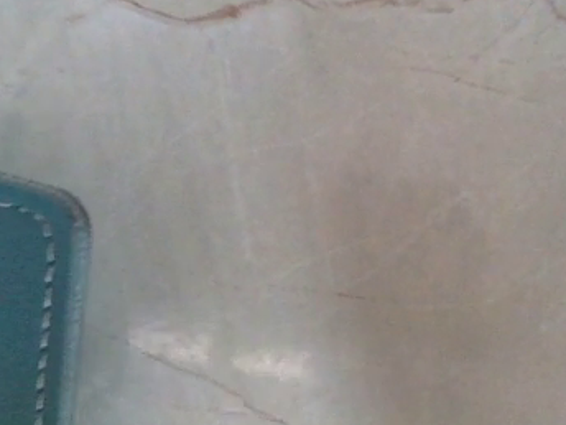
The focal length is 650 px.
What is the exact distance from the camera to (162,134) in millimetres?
104

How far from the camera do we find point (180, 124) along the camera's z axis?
0.341 ft

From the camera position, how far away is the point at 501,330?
4.62 inches

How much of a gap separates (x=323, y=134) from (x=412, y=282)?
0.099 ft

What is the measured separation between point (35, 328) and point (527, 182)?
81 millimetres

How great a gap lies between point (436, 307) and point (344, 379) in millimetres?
21

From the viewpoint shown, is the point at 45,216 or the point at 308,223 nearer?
the point at 45,216

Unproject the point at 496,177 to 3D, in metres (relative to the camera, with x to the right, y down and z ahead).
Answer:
(0.034, -0.006, 0.110)

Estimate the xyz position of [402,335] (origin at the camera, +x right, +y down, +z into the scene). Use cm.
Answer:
(2.1, 2.2, 11.6)

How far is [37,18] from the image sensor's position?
3.87 inches

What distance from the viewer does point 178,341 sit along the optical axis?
11.3 centimetres

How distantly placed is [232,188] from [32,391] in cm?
4.5

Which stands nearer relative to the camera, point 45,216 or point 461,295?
point 45,216

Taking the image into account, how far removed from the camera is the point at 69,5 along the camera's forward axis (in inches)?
3.86

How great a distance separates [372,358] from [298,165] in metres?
0.038

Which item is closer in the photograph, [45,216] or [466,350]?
[45,216]

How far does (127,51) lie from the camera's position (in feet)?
0.330

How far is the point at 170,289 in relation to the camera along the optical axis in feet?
0.364

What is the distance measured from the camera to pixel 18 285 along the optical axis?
0.086 meters

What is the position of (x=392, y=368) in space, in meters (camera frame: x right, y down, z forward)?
(0.020, 0.028, 0.118)

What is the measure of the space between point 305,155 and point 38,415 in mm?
57
